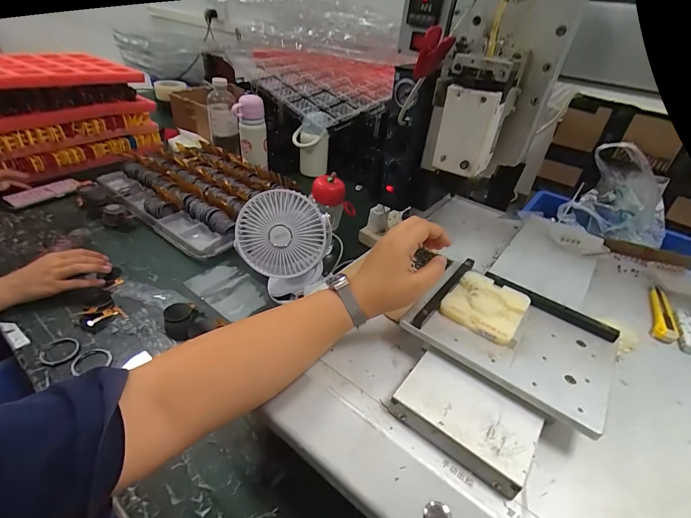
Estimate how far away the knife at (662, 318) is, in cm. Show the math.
Edge pixels: (659, 287), (662, 341)
Physical size parallel to the image plane ≈ 7.5 cm
Size in the image = √((662 - 659)² + (341 - 287)²) = 54 px
Focal length ≈ 350 px
Depth = focal length · physical size / size in the image = 350 · 7.5 / 54 = 48.6 cm
